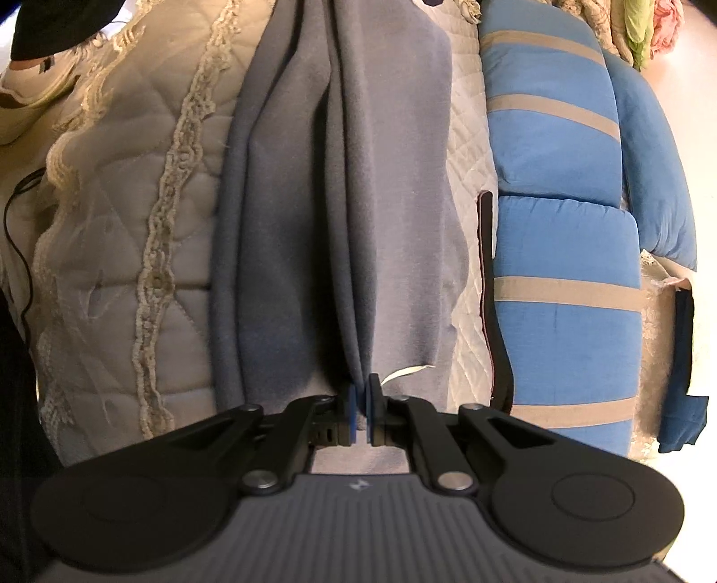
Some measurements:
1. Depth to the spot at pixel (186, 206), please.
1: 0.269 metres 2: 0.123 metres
2: 0.123 metres
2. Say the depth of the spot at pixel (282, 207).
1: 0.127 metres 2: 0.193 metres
1: 0.127 metres
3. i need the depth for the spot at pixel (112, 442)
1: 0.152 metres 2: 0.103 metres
2: 0.103 metres
